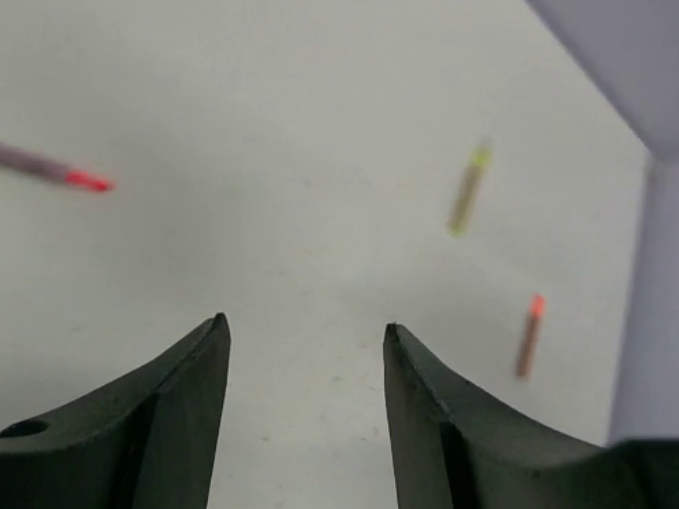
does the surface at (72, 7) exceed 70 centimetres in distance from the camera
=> No.
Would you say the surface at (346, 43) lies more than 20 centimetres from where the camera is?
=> Yes.
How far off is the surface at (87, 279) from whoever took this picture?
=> 32.5 centimetres.
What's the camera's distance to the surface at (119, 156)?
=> 33.9 centimetres.
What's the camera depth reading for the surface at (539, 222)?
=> 65.7 centimetres.
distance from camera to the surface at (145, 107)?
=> 35.0 centimetres.
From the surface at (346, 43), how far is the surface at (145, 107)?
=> 19.4 centimetres.
